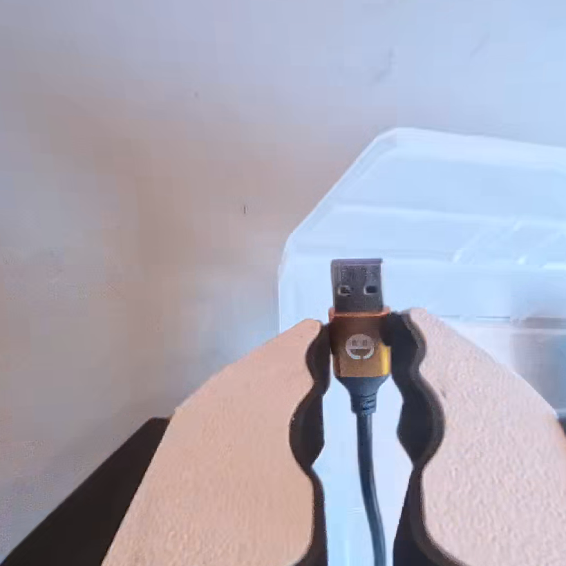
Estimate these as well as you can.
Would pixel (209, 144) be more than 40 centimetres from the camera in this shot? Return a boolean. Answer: False
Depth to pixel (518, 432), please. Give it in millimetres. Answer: 84 millimetres
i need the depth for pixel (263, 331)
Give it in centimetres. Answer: 21.4 centimetres
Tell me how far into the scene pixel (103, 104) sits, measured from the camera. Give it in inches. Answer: 9.3 inches
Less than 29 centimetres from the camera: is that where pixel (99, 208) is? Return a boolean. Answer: True
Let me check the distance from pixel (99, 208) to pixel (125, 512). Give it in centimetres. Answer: 16.1 centimetres
